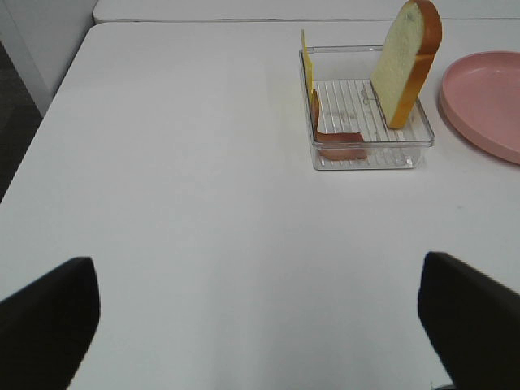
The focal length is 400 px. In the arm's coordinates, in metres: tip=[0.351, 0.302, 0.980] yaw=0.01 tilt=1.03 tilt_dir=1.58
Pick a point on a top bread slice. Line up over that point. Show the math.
Top bread slice: pixel (412, 42)
Where the gripper would land: below the image
Offset right in the image ≈ 0.174 m
Offset up in the image ≈ 0.348 m
Image right, in the arm's axes = (cos(yaw), sin(yaw)) = (cos(0.01), sin(0.01)) = (1.000, 0.010)
Image up, in the arm's axes = (-sin(yaw), cos(yaw)) = (-0.010, 1.000)
Move = offset right × image right + offset up × image up = 0.174 × (1.000, 0.010) + 0.348 × (-0.010, 1.000) = (0.171, 0.350) m
Target = tip + move = (0.351, 0.302) + (0.171, 0.350) = (0.522, 0.652) m
Length of the move = √(0.171² + 0.350²) = 0.390 m
Lined up to begin with (within 0.02 m)? 0.390 ≥ 0.02, so no
